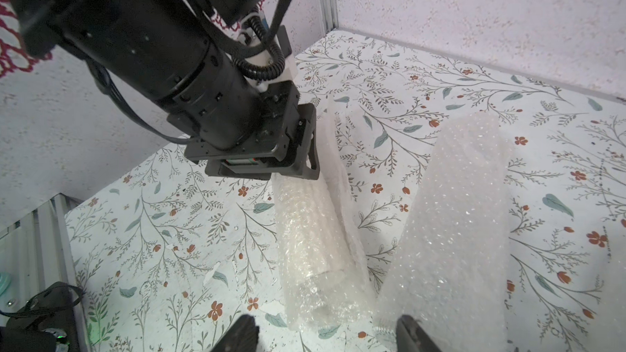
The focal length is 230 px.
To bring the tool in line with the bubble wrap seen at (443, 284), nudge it right.
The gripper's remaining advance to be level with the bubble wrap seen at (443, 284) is 6.9 cm.
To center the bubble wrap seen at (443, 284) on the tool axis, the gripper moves 8.8 cm right and 4.6 cm down.
